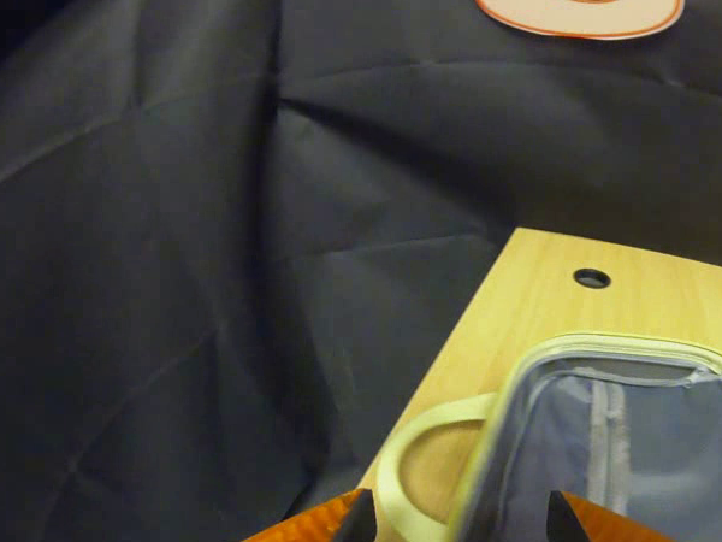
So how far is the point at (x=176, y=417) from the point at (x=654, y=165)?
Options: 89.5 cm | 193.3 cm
89.5 cm
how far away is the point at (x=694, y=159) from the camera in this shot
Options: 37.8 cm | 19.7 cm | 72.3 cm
37.8 cm
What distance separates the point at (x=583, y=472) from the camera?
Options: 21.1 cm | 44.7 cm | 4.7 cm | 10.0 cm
21.1 cm
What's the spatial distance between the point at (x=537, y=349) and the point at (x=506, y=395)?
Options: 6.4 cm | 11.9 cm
6.4 cm
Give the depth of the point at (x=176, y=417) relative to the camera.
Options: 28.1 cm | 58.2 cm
58.2 cm
